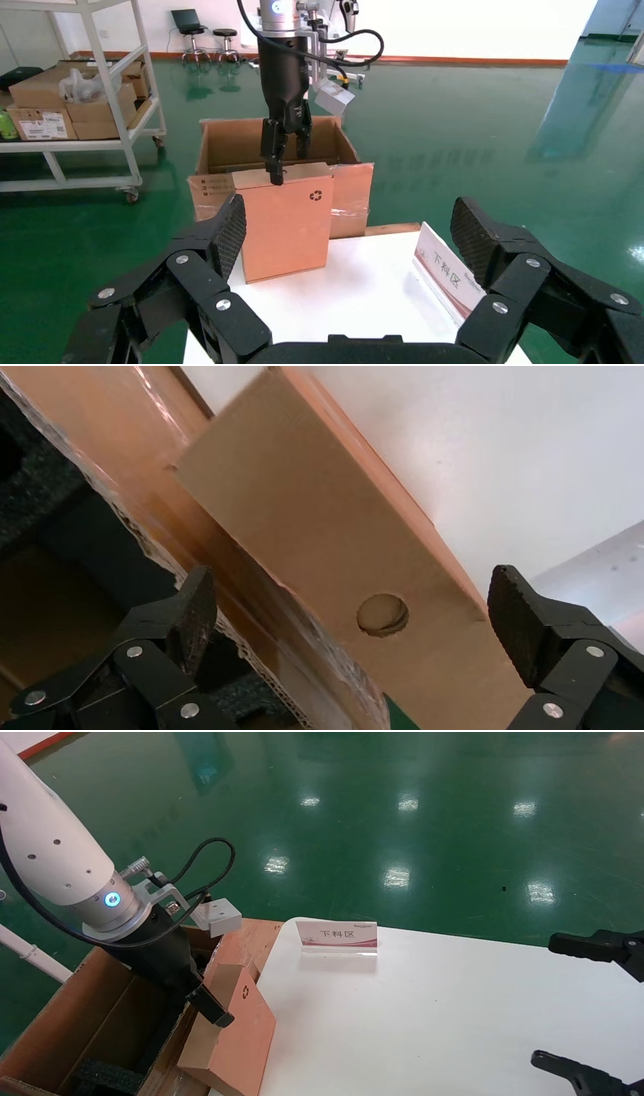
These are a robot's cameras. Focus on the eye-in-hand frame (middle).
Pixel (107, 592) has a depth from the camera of 46.1 centimeters.
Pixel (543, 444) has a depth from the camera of 32.9 centimeters.
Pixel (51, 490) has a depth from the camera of 32.5 centimeters.
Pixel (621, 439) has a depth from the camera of 32.8 centimeters.
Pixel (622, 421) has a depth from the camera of 32.1 centimeters.
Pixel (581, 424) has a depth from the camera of 32.2 centimeters.
